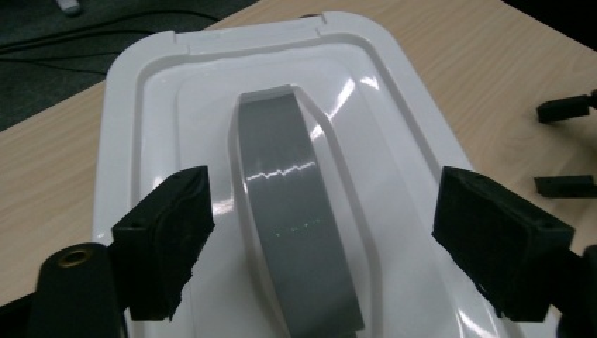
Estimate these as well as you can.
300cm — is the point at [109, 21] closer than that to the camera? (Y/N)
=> Y.
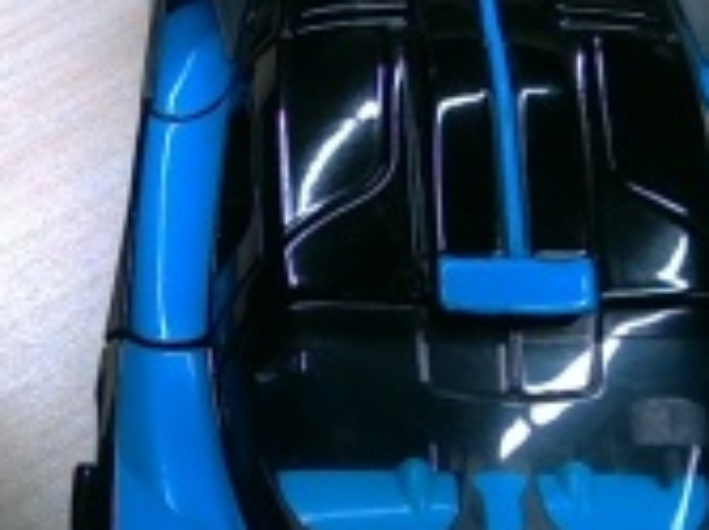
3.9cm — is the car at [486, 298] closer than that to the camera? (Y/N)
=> N.
